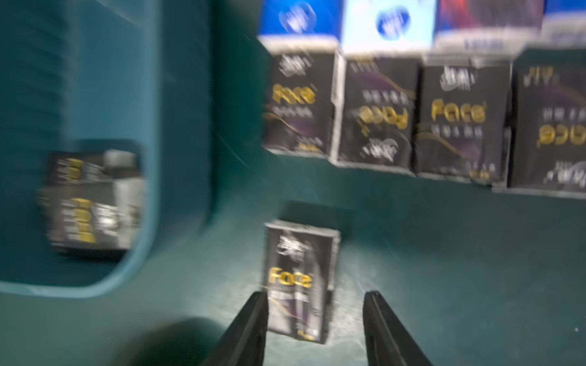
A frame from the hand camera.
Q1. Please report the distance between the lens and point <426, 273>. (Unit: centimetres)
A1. 14.3 cm

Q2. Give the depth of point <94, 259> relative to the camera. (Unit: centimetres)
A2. 16.5 cm

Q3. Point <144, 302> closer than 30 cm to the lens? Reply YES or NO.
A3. YES

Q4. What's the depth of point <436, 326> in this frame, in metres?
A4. 0.140 m

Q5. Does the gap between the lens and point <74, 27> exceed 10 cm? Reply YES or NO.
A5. YES

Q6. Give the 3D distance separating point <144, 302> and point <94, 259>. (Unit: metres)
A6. 0.054 m

